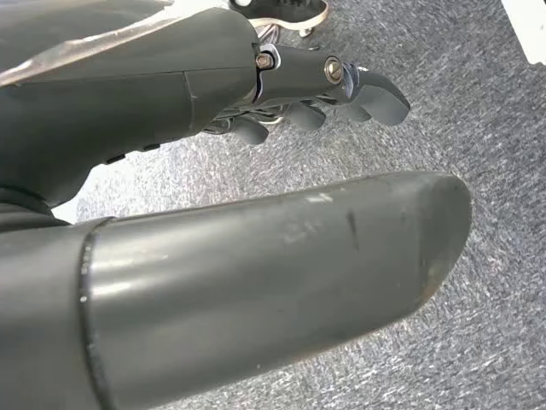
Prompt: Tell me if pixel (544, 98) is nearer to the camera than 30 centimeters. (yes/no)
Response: no

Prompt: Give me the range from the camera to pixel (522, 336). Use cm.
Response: 44.5

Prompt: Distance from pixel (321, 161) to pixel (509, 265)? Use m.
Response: 0.389

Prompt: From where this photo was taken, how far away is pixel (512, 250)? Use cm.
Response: 47.8

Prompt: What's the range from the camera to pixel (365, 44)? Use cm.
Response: 76.2

